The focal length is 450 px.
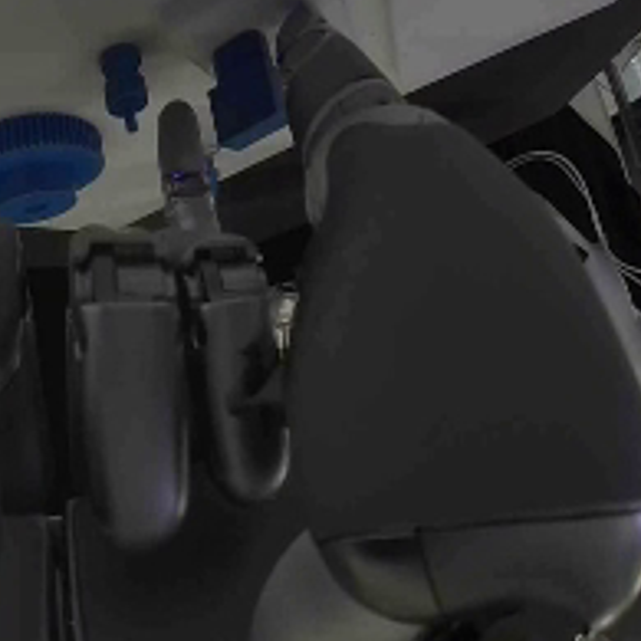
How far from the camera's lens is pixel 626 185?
52.38 inches

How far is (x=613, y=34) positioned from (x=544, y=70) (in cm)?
7.1

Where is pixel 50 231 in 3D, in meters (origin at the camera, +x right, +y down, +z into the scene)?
(-0.177, -0.039, 0.255)

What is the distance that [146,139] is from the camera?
0.187 metres

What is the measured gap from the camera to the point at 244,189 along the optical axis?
1.135 ft

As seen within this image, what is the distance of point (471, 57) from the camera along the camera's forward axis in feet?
0.753

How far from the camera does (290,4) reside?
0.385ft

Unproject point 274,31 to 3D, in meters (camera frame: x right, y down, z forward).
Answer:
(-0.014, -0.074, 0.127)

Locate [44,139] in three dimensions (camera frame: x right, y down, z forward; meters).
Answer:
(-0.099, -0.047, 0.132)

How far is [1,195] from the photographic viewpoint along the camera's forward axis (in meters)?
0.139

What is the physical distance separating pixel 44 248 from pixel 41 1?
23.1 cm

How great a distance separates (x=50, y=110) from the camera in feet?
0.434

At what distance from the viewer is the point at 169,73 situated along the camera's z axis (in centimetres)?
14.3

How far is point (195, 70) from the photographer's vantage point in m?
0.147

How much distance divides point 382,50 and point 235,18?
8.8cm
